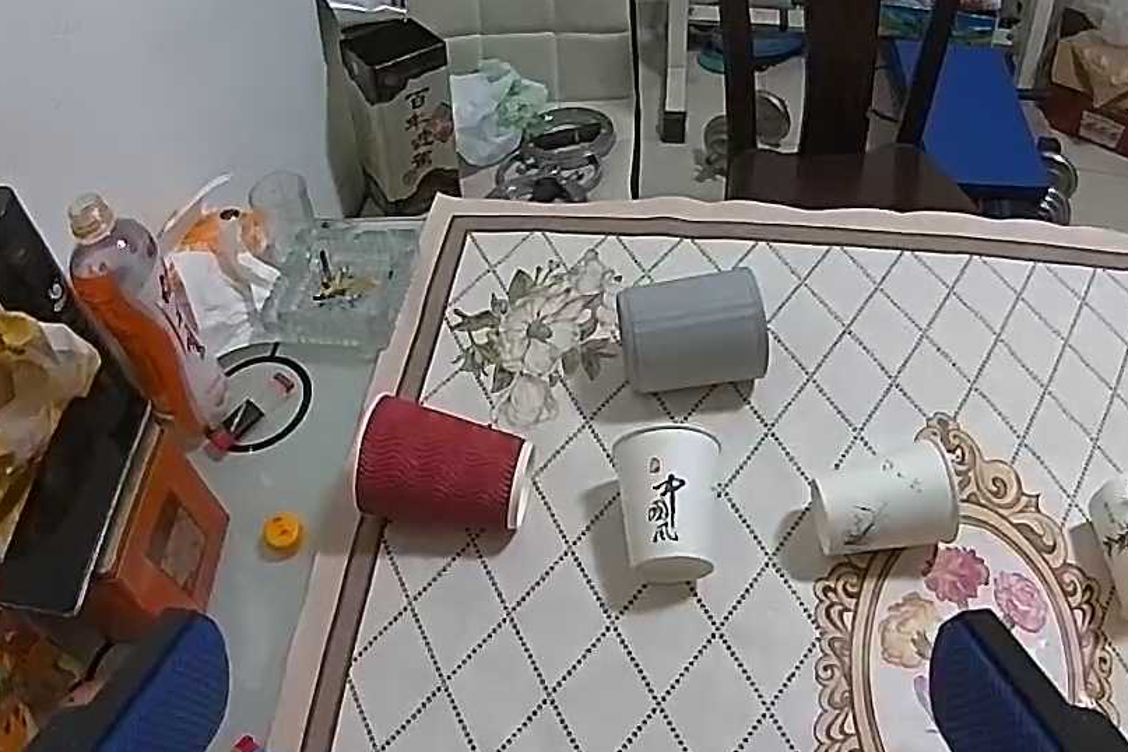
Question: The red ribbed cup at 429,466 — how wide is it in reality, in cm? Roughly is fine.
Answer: approximately 7 cm

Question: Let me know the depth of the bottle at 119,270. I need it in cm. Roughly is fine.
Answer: approximately 54 cm

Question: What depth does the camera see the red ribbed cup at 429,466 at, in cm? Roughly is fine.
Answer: approximately 56 cm

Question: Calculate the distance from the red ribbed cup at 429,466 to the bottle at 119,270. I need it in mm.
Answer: approximately 260 mm

